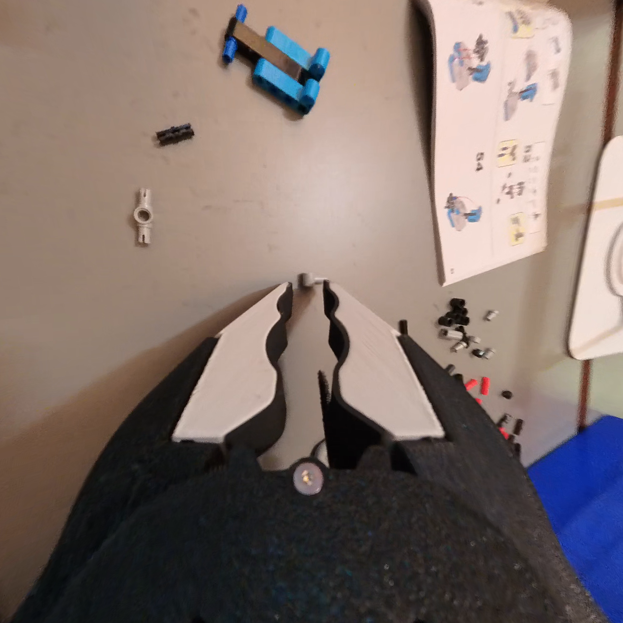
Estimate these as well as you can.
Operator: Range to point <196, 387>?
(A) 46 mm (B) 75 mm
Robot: B
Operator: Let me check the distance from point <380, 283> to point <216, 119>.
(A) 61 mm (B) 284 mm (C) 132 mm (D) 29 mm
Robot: C
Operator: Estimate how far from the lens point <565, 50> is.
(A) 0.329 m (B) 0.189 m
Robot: B
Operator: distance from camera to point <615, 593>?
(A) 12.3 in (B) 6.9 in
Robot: B
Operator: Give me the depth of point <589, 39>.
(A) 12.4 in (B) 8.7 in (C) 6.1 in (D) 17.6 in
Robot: B
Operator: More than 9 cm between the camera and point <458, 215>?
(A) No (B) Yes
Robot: B
